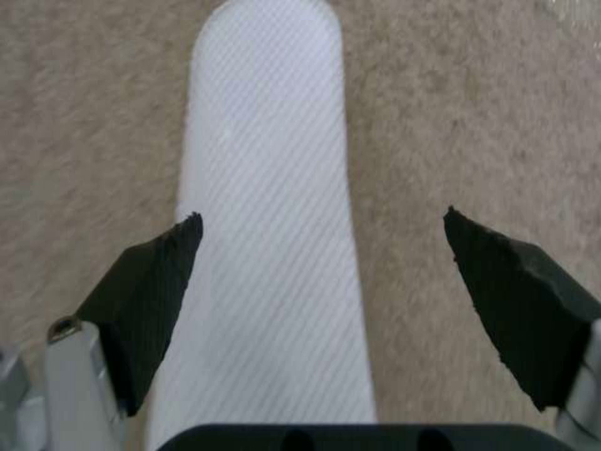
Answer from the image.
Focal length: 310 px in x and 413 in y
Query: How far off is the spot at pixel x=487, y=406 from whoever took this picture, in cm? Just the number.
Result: 17
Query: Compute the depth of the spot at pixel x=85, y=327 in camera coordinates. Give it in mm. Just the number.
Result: 68
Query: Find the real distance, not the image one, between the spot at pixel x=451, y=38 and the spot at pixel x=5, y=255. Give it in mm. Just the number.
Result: 270
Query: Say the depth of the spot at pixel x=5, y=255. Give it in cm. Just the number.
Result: 15
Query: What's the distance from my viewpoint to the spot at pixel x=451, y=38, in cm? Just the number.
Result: 20
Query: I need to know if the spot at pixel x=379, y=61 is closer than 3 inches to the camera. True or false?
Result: false
